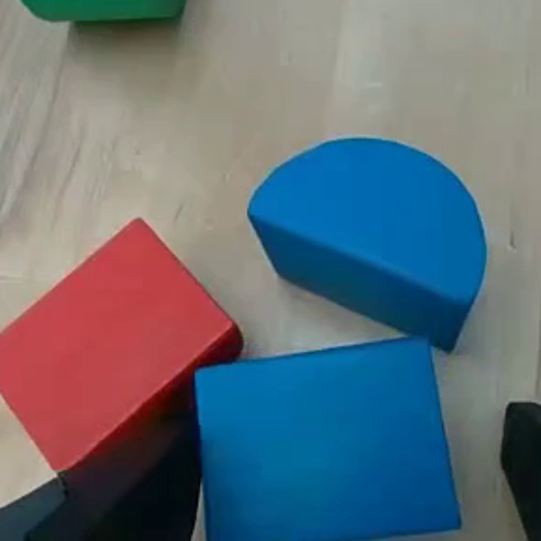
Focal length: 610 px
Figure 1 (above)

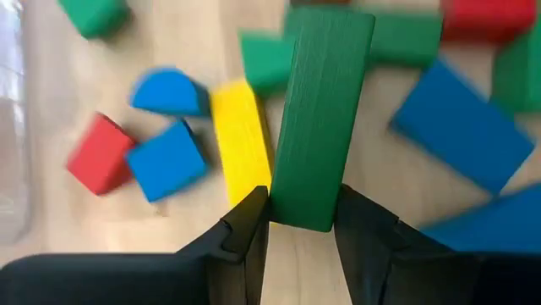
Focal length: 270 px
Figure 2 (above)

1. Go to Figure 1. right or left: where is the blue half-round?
right
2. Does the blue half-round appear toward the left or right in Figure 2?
left
